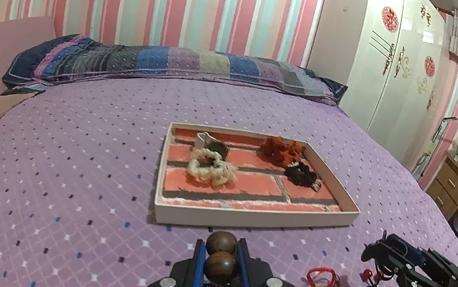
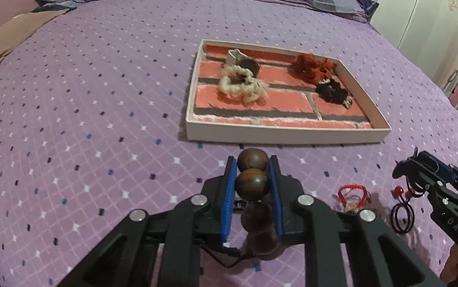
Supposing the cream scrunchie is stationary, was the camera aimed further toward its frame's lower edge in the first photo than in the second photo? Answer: no
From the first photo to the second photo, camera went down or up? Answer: down
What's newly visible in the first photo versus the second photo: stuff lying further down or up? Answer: up
